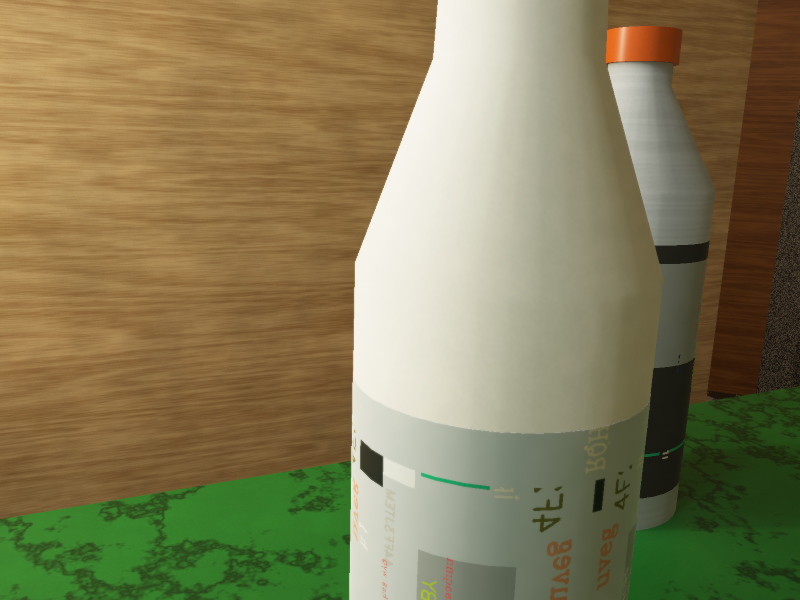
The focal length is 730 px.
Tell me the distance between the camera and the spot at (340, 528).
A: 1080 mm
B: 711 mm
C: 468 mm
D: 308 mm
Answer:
D
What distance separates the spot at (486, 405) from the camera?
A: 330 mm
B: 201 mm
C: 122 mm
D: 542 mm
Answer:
C
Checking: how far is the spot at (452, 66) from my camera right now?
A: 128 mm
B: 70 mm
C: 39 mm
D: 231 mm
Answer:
A
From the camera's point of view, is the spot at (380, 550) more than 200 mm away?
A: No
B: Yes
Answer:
A
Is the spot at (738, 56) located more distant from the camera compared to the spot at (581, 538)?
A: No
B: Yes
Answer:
B
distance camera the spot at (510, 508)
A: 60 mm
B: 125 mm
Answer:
B
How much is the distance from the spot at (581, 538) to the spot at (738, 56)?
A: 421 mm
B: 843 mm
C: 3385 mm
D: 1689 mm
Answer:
B
